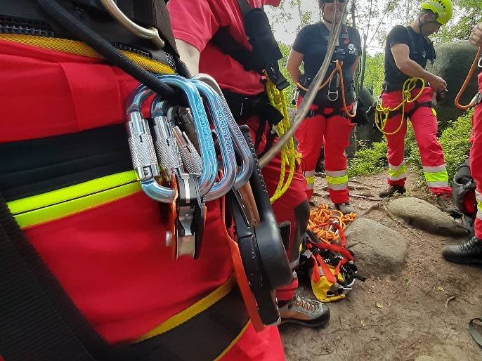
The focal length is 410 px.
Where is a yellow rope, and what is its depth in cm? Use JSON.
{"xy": [289, 145], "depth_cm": 141.4}
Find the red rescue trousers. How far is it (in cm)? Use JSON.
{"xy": [287, 208], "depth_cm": 139.5}
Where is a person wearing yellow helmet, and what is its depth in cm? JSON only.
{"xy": [244, 24], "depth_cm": 124.5}
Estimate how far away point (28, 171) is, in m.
0.508
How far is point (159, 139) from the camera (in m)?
0.550
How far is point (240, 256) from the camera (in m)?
0.607
